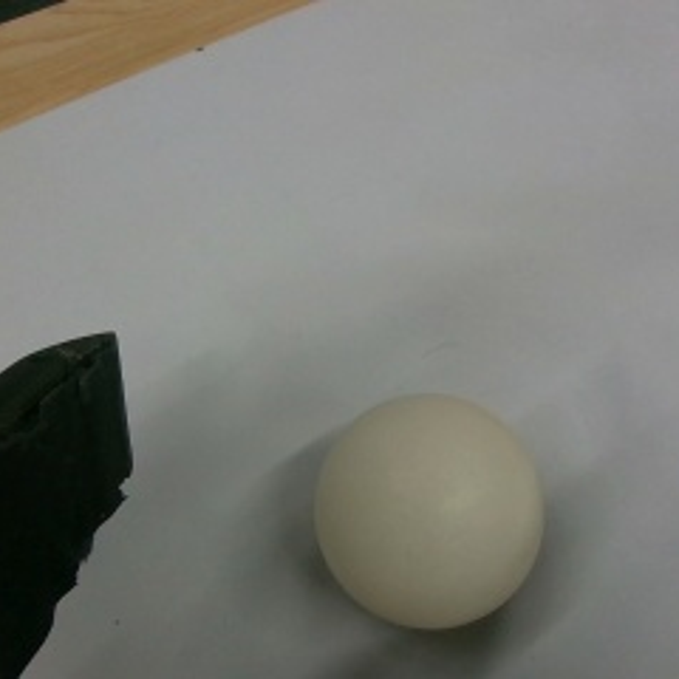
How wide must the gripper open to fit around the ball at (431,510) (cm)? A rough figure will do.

4 cm

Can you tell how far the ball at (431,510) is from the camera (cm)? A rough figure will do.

9 cm

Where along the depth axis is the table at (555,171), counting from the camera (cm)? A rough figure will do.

18 cm

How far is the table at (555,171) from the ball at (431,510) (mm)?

125 mm

